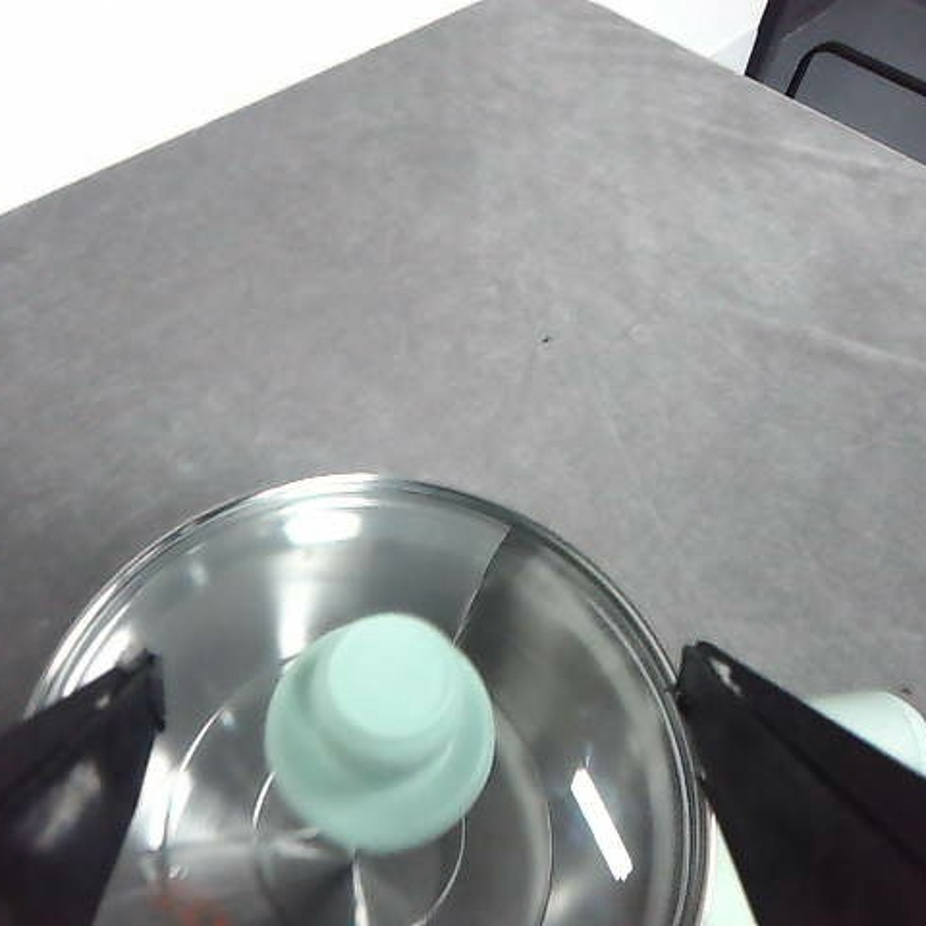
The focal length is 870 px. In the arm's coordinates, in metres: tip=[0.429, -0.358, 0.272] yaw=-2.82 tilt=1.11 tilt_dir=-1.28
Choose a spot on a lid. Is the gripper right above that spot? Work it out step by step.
Lid: at (290, 564)
Where the gripper would land: (409, 857)
Offset right in the image ≈ -0.033 m
Offset up in the image ≈ 0.083 m
Image right, in the arm's axes = (cos(yaw), sin(yaw)) = (cos(-2.82), sin(-2.82)) = (-0.949, -0.316)
Image up, in the arm's axes = (-sin(yaw), cos(yaw)) = (0.316, -0.949)
Move = offset right × image right + offset up × image up = -0.033 × (-0.949, -0.316) + 0.083 × (0.316, -0.949) = (0.058, -0.068) m
Goal = tip + move = (0.429, -0.358) + (0.058, -0.068) = (0.487, -0.426) m
Distance to move = √(0.058² + (-0.068)²) = 0.089 m
Lined up (within 0.02 m)? 0.089 ≥ 0.02, so no
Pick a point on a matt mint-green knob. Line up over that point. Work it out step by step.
Matt mint-green knob: at (381, 718)
Where the gripper would land: (409, 857)
Offset right in the image ≈ -0.007 m
Offset up in the image ≈ 0.018 m
Image right, in the arm's axes = (cos(yaw), sin(yaw)) = (cos(-2.82), sin(-2.82)) = (-0.949, -0.316)
Image up, in the arm's axes = (-sin(yaw), cos(yaw)) = (0.316, -0.949)
Move = offset right × image right + offset up × image up = -0.007 × (-0.949, -0.316) + 0.018 × (0.316, -0.949) = (0.012, -0.015) m
Goal = tip + move = (0.429, -0.358) + (0.012, -0.015) = (0.441, -0.373) m
Distance to move = √(0.012² + (-0.015)²) = 0.019 m
Lined up already (within 0.02 m)? 0.019 < 0.02, so yes
